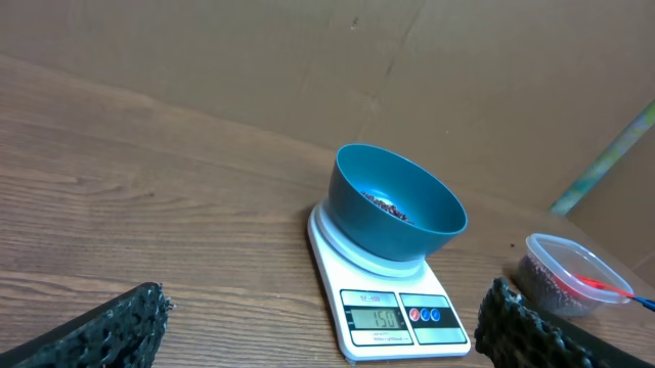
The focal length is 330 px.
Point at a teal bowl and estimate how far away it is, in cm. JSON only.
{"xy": [376, 173], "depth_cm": 46.2}
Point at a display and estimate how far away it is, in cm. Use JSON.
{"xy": [369, 318], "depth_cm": 30.9}
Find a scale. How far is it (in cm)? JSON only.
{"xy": [396, 320], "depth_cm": 32.2}
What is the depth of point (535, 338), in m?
0.074
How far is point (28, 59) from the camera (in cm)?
47.6
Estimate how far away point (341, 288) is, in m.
0.322
